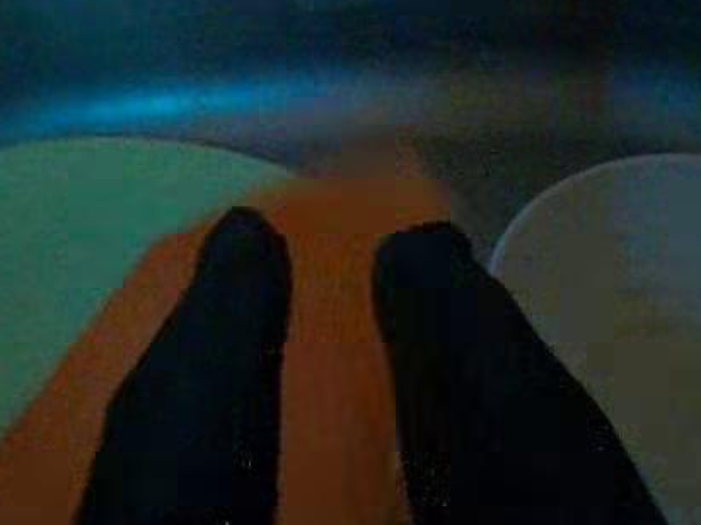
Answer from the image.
- measured depth of pixel (205,348): 6.8 cm
- depth at pixel (684,108): 28.0 cm
- pixel (205,348) to pixel (243,319) dist: 0.6 cm
